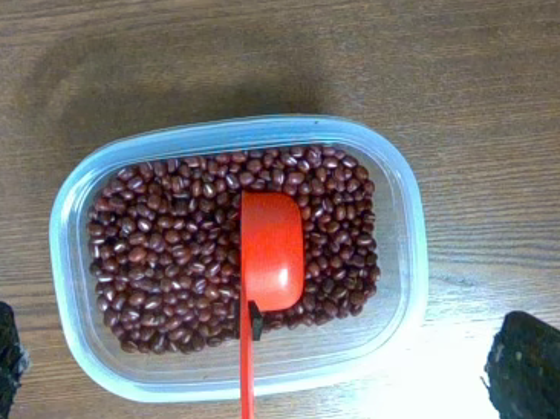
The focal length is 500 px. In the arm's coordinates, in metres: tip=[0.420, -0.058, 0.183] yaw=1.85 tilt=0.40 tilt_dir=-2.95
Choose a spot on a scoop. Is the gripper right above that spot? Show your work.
Scoop: at (271, 228)
Spot straight below the gripper: (252, 222)
Error right in the image ≈ 0.008 m
Error up in the image ≈ -0.003 m
Image right, in the arm's axes = (cos(yaw), sin(yaw)) = (cos(1.85), sin(1.85)) = (-0.276, 0.961)
Image up, in the arm's axes = (-sin(yaw), cos(yaw)) = (-0.961, -0.276)
Move = error right × image right + error up × image up = 0.008 × (-0.276, 0.961) + (-0.003) × (-0.961, -0.276) = (0.001, 0.009) m
Target = tip + move = (0.420, -0.058) + (0.001, 0.009) = (0.421, -0.049) m
Length of the move = √(0.001² + 0.009²) = 0.009 m
Lined up (within 0.02 m)? 0.009 < 0.02, so yes
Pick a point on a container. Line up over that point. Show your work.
Container: at (308, 357)
Spot straight below the gripper: (252, 222)
Error right in the image ≈ 0.026 m
Error up in the image ≈ -0.063 m
Image right, in the arm's axes = (cos(yaw), sin(yaw)) = (cos(1.85), sin(1.85)) = (-0.276, 0.961)
Image up, in the arm's axes = (-sin(yaw), cos(yaw)) = (-0.961, -0.276)
Move = error right × image right + error up × image up = 0.026 × (-0.276, 0.961) + (-0.063) × (-0.961, -0.276) = (0.053, 0.042) m
Target = tip + move = (0.420, -0.058) + (0.053, 0.042) = (0.473, -0.016) m
Length of the move = √(0.053² + 0.042²) = 0.068 m
Already lined up (within 0.02 m)? 0.068 ≥ 0.02, so no
